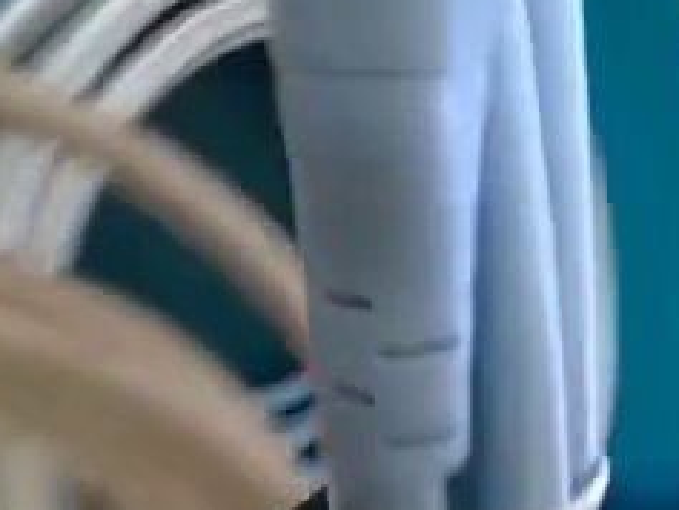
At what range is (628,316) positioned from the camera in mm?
193

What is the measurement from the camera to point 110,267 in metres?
0.181

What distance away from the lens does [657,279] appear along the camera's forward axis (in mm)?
188

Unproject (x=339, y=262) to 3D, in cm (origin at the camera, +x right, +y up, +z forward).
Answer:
(0.0, -0.1, 6.4)

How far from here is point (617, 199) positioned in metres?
0.185

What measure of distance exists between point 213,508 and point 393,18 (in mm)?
110

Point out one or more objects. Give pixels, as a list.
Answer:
- pale blue bundled cable (416,222)

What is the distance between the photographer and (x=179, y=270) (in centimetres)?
18.7

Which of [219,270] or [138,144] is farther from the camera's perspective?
[219,270]

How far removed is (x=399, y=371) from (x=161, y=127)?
0.126 meters

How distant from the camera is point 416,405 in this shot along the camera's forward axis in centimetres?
6.7

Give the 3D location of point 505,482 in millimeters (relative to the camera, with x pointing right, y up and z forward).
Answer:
(13, -18, 72)

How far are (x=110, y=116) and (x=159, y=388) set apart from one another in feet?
0.138

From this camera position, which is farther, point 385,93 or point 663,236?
point 663,236

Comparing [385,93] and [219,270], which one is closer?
[385,93]

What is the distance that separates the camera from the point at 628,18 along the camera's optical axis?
170mm

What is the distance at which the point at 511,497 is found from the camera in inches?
2.87
